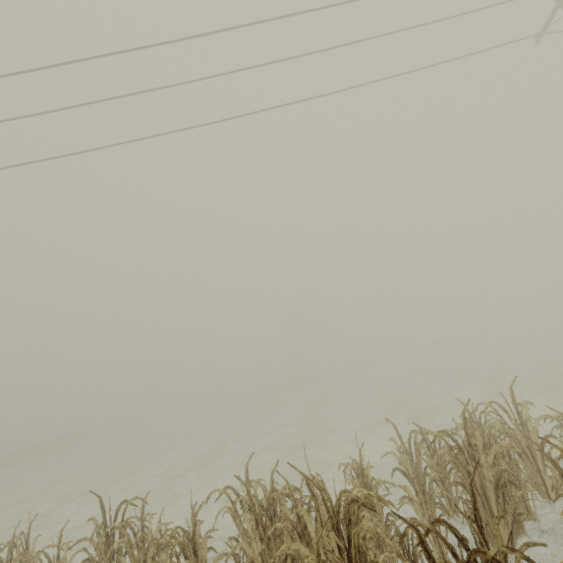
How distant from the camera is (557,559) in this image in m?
4.24

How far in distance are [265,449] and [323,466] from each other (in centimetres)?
617

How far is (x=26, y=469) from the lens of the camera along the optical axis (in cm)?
3437

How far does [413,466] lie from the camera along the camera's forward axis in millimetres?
5897

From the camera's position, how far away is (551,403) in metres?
11.1

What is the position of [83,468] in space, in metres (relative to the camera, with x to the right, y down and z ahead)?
(-16.21, 15.29, 26.10)

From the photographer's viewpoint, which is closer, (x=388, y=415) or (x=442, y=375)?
(x=388, y=415)

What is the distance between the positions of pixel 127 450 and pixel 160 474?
16.7 m

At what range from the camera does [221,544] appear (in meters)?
7.18

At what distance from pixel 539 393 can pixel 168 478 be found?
56.1 ft

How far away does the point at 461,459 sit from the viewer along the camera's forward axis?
564 cm

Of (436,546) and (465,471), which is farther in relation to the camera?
(465,471)

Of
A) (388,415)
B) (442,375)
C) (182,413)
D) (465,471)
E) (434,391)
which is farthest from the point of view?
(182,413)

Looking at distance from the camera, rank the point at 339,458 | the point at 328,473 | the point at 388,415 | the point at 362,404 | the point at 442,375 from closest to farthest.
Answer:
1. the point at 328,473
2. the point at 339,458
3. the point at 388,415
4. the point at 362,404
5. the point at 442,375

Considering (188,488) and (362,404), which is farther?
(362,404)

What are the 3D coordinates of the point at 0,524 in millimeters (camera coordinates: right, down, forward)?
(-13020, 11270, 14875)

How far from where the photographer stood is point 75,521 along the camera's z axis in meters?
12.2
